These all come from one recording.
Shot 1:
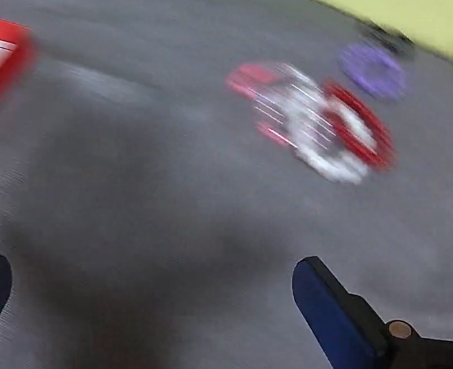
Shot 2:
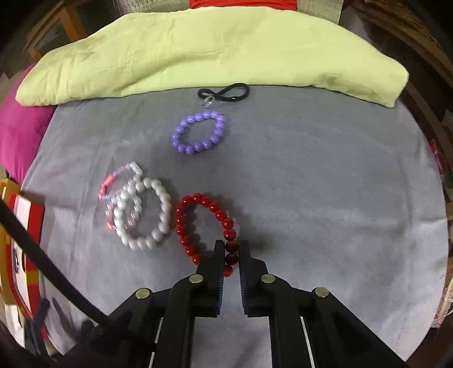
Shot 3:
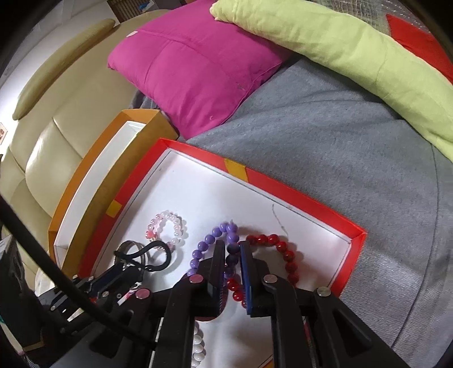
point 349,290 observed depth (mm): 102
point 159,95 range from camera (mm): 234
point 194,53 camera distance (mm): 203
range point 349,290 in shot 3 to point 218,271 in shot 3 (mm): 112
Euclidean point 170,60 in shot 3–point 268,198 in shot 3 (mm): 269
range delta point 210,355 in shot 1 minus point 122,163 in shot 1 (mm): -40
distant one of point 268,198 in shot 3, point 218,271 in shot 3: point 268,198 in shot 3
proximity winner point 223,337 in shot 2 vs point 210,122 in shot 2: point 223,337 in shot 2
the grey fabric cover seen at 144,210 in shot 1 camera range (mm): 184
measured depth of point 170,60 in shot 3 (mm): 208
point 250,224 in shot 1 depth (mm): 193
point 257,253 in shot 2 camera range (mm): 139
